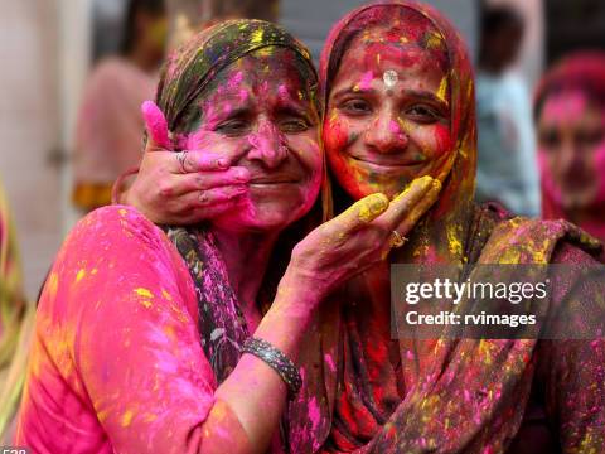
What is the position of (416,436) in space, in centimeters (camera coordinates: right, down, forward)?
(23, 43, 243)

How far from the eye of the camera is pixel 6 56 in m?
6.54

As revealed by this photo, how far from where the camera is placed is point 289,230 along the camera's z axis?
9.13 feet

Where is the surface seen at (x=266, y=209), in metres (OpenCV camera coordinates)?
(-0.08, -0.04, 2.55)

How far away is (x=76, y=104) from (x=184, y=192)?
14.3 feet

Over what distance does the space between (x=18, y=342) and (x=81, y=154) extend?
240 cm

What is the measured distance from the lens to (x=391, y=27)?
2.70 m

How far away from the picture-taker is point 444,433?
2.42m

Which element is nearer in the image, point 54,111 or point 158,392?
point 158,392

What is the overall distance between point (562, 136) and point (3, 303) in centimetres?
206

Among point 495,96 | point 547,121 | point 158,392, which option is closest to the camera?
point 158,392

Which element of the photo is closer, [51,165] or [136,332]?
[136,332]

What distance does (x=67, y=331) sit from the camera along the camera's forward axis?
90.4 inches

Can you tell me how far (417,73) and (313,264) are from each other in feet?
1.83

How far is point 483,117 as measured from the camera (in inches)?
238

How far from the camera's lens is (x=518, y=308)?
252 cm

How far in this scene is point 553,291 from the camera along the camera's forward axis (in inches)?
101

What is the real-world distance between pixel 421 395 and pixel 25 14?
4.81 m

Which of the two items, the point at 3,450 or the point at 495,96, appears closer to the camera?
the point at 3,450

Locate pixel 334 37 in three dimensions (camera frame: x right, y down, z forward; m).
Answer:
(0.07, -0.44, 2.75)

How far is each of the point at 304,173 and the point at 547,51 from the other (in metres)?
5.10

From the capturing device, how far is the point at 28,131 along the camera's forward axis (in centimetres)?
662

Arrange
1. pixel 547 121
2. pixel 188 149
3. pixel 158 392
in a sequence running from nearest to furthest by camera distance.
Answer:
pixel 158 392 < pixel 188 149 < pixel 547 121
